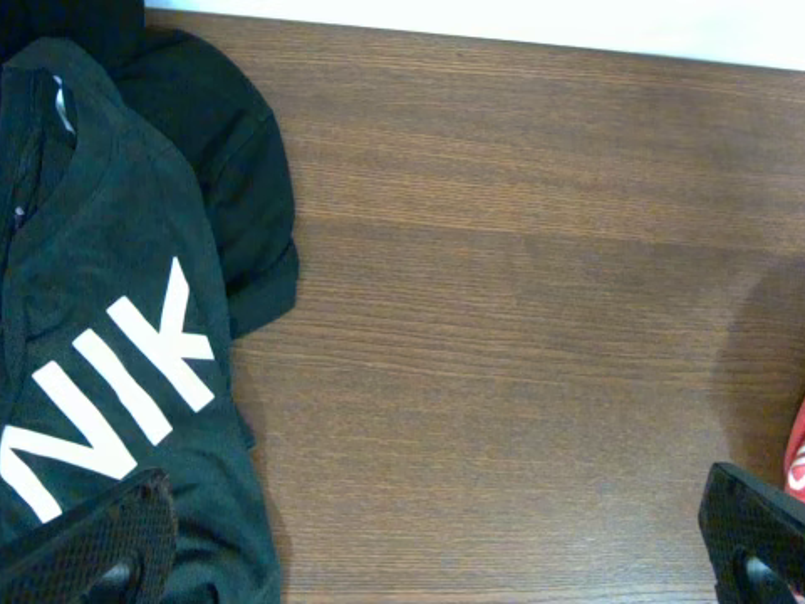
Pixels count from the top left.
- the T-shirt at (66,333) from gripper fingertips: 33.4 cm
